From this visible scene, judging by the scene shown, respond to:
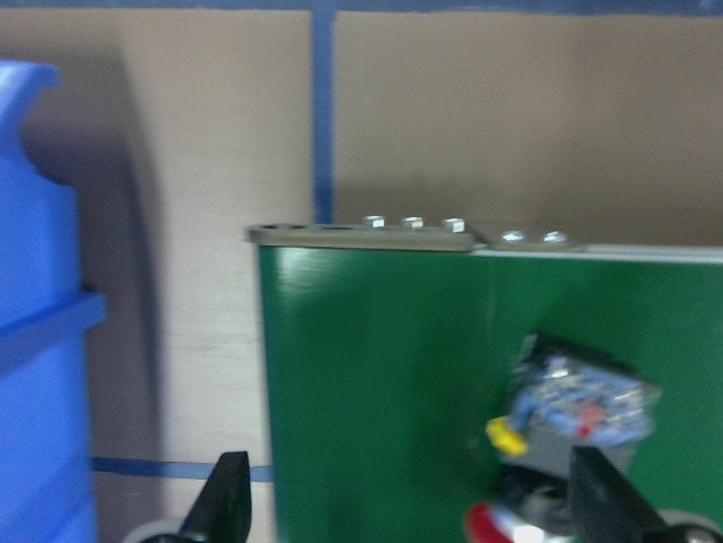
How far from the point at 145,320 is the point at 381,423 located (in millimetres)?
143

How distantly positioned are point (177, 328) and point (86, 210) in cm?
7.4

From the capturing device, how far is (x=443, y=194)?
249 mm

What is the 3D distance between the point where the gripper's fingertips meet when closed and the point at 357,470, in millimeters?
51

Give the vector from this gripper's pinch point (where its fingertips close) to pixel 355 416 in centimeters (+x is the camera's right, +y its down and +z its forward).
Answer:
(-1.6, -0.3, 4.0)

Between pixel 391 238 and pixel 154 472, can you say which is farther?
pixel 154 472

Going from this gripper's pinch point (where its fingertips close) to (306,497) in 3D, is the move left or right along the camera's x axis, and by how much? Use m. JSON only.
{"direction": "left", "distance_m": 0.035}

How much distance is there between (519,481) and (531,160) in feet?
0.461

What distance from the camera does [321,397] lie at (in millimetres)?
199

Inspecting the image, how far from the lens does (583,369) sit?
0.189 m

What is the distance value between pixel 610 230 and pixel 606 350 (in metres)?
0.079

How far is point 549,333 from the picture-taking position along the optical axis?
0.625 feet

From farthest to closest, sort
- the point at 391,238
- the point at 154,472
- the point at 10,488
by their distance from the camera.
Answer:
1. the point at 154,472
2. the point at 10,488
3. the point at 391,238

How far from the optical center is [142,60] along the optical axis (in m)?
0.246

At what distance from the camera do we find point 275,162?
25.1 centimetres

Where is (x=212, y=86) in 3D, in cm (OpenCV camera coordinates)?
(-7.1, -8.8, 24.7)

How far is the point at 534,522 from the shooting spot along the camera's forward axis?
198 mm

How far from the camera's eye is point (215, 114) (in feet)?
0.817

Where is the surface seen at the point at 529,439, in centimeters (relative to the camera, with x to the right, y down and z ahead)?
(6.2, 6.2, 19.6)

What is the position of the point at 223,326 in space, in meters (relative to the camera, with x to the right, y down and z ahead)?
(-0.073, 0.027, 0.269)

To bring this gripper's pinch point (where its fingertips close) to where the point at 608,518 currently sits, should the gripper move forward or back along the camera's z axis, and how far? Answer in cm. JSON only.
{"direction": "back", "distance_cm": 3.9}

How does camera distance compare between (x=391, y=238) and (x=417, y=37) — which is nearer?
(x=391, y=238)

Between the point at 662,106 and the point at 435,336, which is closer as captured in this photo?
the point at 435,336

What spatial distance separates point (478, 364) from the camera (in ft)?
0.637

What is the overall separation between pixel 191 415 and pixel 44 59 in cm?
19.0

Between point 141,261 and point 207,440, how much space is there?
101mm

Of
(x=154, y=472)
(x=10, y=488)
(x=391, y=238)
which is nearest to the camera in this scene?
(x=391, y=238)
